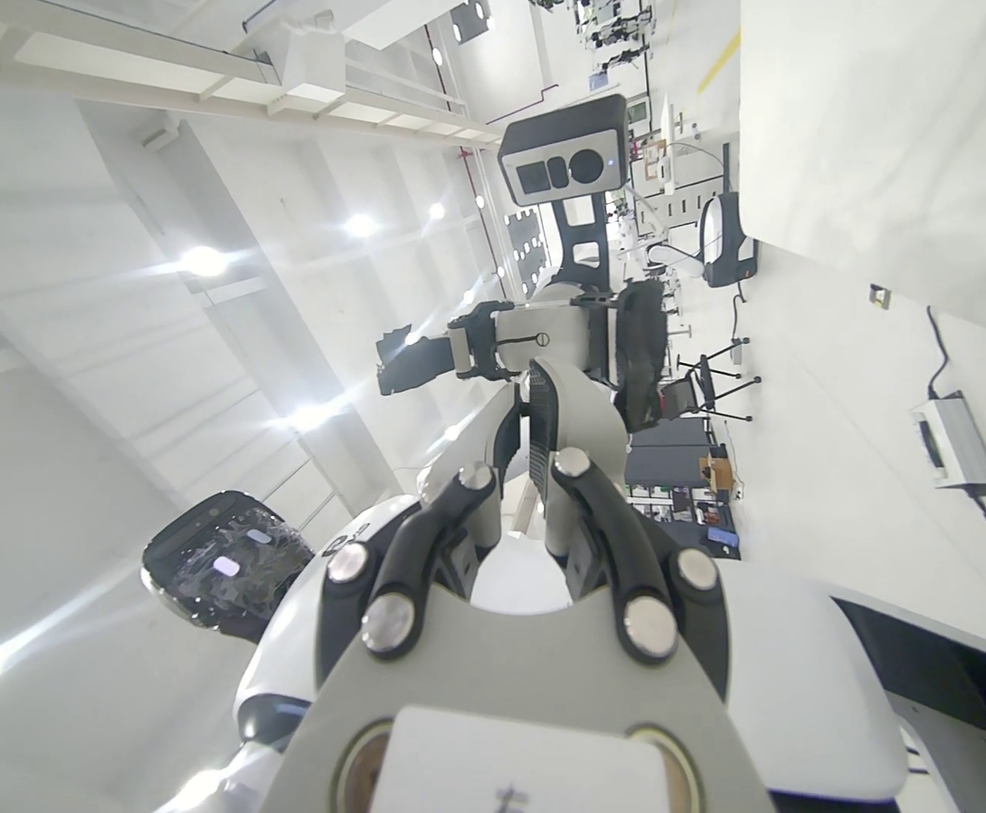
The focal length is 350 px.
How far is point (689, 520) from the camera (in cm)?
435.9
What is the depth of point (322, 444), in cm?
506.6
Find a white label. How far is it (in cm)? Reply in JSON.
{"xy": [447, 761], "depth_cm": 4.5}
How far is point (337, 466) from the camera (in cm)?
522.5
